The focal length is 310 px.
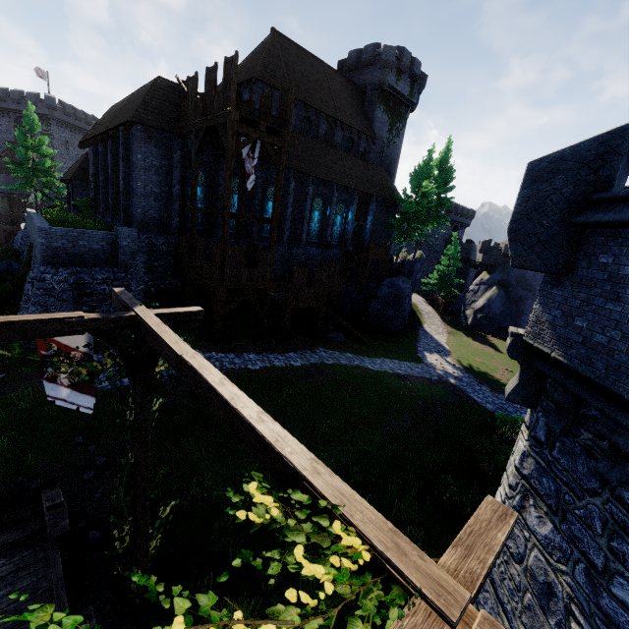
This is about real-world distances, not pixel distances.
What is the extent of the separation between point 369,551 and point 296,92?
3171 centimetres

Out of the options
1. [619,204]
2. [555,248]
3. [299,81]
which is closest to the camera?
[619,204]

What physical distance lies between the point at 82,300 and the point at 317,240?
62.2 ft

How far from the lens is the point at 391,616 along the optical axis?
1.82 meters

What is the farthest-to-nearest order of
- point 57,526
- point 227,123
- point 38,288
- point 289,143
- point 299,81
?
point 299,81, point 289,143, point 38,288, point 227,123, point 57,526

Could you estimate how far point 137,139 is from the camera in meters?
17.9

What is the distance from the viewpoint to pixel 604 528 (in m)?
4.45

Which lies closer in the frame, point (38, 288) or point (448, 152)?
point (38, 288)

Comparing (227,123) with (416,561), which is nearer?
(416,561)

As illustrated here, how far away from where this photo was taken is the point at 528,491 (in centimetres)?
595

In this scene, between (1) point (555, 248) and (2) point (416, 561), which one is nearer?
(2) point (416, 561)

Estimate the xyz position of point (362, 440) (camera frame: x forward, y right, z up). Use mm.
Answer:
(15266, 2314, -6130)

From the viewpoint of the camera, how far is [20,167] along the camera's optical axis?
2867 cm

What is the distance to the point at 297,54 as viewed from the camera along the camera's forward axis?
28.2 metres

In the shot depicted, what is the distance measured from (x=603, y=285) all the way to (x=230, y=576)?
11.2m

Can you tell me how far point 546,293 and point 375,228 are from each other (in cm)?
3049

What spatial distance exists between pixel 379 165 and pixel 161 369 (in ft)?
120

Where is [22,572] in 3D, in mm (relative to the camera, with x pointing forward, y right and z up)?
(6289, -5847, -5159)

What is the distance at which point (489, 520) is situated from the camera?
2.55 meters

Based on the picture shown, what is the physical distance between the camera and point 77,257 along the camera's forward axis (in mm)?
16797

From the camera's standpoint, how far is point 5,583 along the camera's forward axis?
6.08m

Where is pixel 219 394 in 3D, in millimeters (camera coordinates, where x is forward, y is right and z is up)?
(3684, -1111, -938)

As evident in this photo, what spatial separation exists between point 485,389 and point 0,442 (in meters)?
26.7
